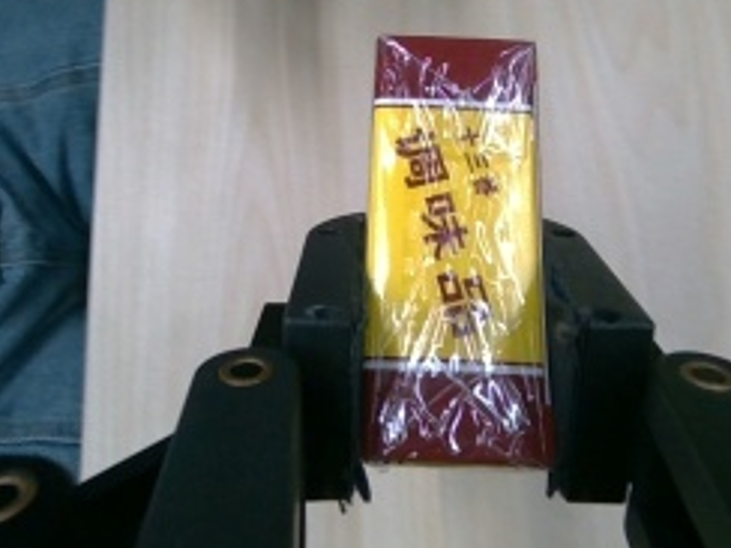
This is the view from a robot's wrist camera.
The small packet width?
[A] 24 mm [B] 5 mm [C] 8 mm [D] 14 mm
A
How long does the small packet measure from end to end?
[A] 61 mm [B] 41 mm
A
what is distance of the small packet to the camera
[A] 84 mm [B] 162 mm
A
